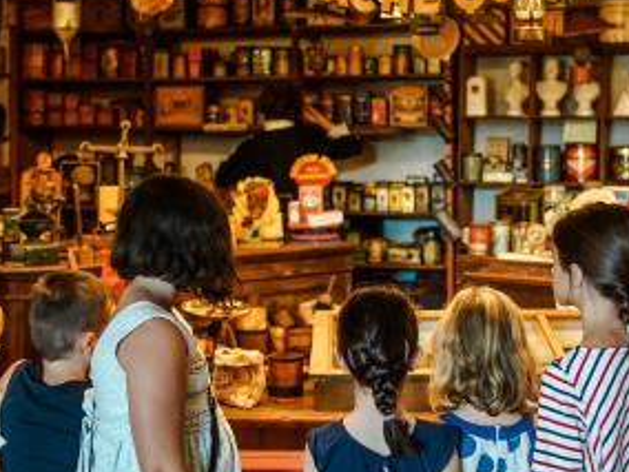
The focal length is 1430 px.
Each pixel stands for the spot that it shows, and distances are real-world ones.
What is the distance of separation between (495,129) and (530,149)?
1.62 feet

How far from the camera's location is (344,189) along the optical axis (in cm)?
1056

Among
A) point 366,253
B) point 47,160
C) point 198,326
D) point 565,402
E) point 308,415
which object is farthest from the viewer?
point 366,253

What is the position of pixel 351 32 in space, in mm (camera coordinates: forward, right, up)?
(10640, 272, 1508)

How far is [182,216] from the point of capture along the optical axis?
267 cm

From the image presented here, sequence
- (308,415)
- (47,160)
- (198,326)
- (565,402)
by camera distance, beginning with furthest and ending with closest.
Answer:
(47,160), (198,326), (308,415), (565,402)

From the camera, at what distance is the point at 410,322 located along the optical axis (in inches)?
113

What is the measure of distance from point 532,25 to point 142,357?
5.14 metres

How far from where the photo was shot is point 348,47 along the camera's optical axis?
421 inches

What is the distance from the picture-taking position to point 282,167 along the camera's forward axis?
9.55 meters

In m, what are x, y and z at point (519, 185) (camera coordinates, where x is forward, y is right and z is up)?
(9.84, 1.41, 0.35)

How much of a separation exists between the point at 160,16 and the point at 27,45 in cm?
120

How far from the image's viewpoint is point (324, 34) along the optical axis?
35.0 feet

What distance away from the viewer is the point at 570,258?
2744mm

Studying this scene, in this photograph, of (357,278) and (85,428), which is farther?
(357,278)

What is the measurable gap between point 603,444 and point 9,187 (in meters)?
9.13

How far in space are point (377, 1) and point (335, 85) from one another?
507cm

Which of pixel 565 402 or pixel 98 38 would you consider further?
pixel 98 38

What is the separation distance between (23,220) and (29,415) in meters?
4.64

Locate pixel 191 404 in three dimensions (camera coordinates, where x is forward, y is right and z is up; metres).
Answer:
(2.75, -0.24, -0.32)

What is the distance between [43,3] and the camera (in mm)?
11072

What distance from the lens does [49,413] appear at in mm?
3100

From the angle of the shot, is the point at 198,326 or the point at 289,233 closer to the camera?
the point at 198,326
